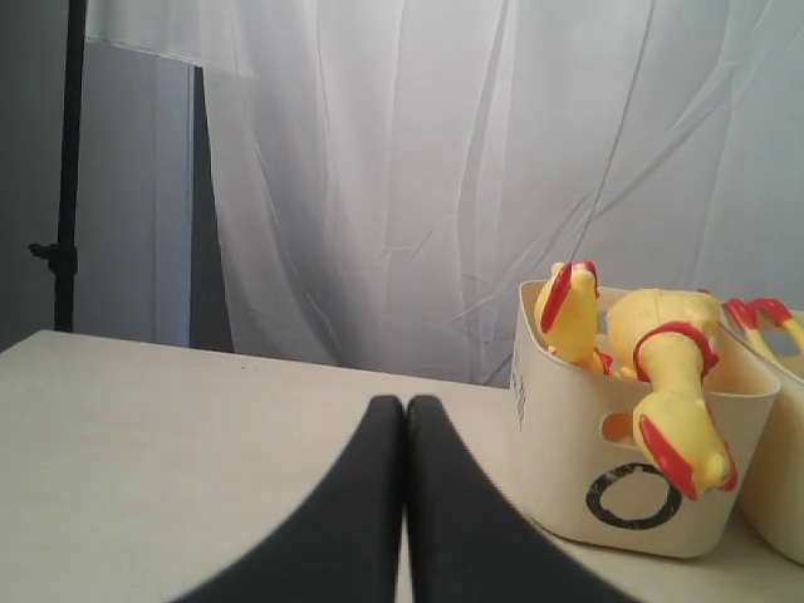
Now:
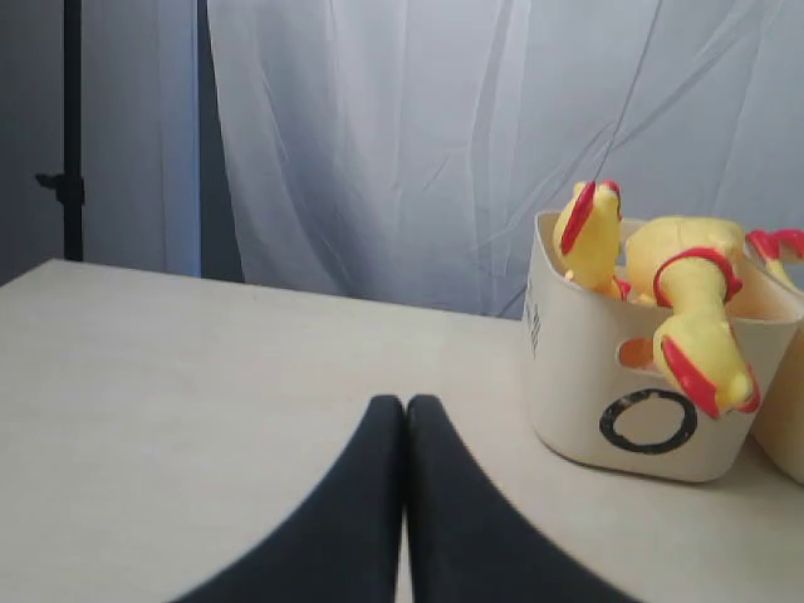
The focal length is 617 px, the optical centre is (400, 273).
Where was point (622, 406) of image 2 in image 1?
[608, 480]
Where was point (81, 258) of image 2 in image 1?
[71, 328]
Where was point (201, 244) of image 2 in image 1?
[192, 310]
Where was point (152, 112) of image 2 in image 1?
[147, 182]
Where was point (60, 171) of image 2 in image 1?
[54, 241]
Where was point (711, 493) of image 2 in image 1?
[700, 568]
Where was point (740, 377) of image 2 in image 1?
[716, 456]
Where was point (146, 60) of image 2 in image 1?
[143, 134]
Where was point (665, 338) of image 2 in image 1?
[642, 417]
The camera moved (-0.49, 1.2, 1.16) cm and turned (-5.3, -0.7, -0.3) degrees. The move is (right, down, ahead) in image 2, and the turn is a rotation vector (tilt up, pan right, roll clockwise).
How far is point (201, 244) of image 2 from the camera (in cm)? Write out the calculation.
Match in image 1: (192, 310)
Lens distortion: small
With the camera's turn undone = (192, 310) rotated by (5.3, 0.7, 0.3) degrees = (201, 252)
Shift in y = 252 - 244 = 8 px, too small to triangulate
Estimated depth ≈ 103.7 cm
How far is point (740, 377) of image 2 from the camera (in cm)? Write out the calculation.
Match in image 1: (716, 456)
Lens distortion: small
With the camera's turn undone = (716, 456) rotated by (5.3, 0.7, 0.3) degrees = (717, 398)
Shift in x = 717 - 740 = -23 px
Pixels from centre = 717 - 400 = 317 px
Depth = (focal length * move right - pixels from centre * move ahead) / shift = (617 * (-0.49) - 317 * 1.16) / (-23) = (-302.33 - 367.72) / (-23) = -670.05 / (-23) = 29.1 cm
